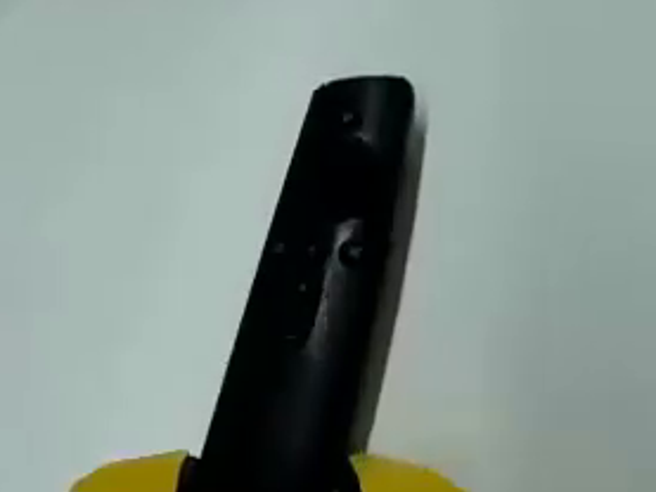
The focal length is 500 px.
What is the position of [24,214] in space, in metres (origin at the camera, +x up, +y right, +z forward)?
(0.011, -0.119, 0.171)

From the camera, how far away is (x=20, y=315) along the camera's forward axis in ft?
0.499

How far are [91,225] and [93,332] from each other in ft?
0.133

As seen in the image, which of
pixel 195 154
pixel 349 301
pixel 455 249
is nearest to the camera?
pixel 349 301

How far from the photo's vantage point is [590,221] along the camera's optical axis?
5.73 inches

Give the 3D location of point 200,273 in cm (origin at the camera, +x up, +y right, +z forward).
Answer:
(-0.9, -4.0, 15.3)

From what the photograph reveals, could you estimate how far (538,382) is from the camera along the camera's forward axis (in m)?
0.128

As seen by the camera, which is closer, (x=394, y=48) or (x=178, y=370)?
(x=178, y=370)

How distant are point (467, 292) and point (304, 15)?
13.5 cm

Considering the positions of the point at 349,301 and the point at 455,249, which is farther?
the point at 455,249

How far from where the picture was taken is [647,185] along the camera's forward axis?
14.8 cm

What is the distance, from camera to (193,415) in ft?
0.440

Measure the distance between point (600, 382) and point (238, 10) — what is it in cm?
20.4

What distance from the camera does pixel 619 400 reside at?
0.122 m

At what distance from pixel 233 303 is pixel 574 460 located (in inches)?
4.31

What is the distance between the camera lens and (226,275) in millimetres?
152

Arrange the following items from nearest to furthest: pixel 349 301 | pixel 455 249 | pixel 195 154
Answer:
1. pixel 349 301
2. pixel 455 249
3. pixel 195 154

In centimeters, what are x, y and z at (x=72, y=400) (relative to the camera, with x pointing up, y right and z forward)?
(-5.1, -7.9, 13.8)

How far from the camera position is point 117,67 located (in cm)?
19.9

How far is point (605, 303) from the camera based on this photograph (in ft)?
0.440

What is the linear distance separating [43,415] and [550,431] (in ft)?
0.500

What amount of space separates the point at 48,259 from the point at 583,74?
0.215 m

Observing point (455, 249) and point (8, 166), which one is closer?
point (455, 249)
